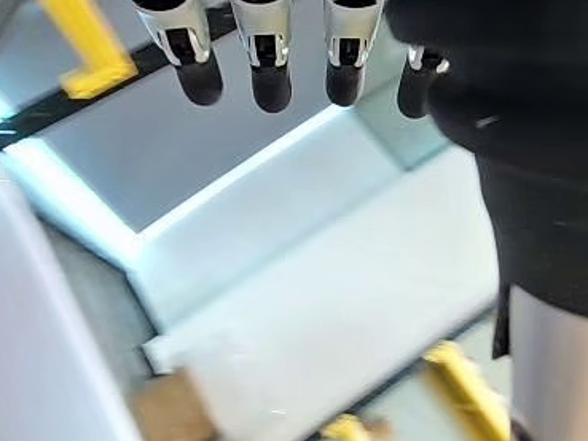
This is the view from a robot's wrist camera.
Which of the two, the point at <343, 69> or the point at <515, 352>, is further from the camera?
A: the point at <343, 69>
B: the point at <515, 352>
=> A
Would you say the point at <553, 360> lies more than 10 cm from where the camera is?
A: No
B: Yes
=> A
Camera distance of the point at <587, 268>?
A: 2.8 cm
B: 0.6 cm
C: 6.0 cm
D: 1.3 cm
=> C
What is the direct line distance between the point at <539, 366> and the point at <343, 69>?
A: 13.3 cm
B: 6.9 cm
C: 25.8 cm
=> A
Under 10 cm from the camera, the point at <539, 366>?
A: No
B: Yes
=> B
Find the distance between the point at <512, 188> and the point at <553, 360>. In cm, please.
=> 2.7 cm
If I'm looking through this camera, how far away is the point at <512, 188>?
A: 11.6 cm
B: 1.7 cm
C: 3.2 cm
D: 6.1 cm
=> D
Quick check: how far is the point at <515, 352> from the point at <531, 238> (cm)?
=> 2.3 cm
